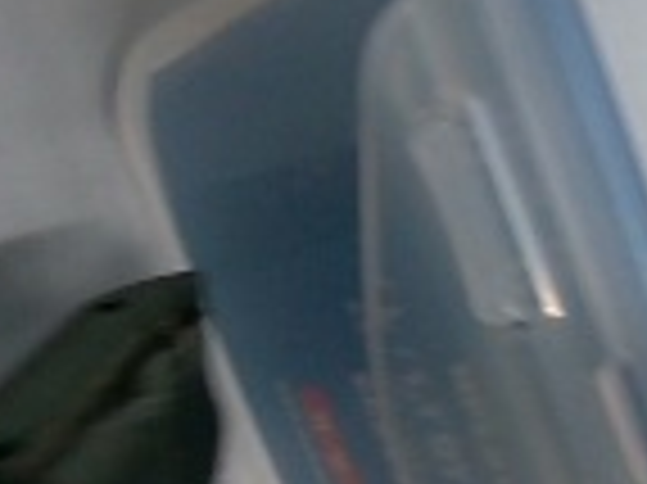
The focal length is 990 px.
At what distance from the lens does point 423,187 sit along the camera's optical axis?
0.079 meters

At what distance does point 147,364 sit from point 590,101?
0.042m

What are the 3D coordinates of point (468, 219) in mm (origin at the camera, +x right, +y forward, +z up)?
(11, 76, 2)

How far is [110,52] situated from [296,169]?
0.038m

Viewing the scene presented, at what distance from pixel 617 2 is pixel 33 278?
71mm

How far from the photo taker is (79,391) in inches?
2.96

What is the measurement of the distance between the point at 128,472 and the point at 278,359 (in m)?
0.032

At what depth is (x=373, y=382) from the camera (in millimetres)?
109

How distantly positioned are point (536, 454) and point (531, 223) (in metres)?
0.028

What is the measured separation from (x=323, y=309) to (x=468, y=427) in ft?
0.073

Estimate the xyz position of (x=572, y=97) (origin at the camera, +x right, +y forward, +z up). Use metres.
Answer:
(0.020, 0.079, 0.012)

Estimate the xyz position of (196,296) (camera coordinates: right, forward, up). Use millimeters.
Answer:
(-12, 96, -5)

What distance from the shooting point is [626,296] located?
8.2 cm

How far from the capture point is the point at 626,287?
0.082 meters

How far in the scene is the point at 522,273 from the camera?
0.079 metres

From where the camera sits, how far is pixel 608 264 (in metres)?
0.081

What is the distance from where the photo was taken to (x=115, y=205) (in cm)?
12.6

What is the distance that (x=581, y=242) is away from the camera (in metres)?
0.078
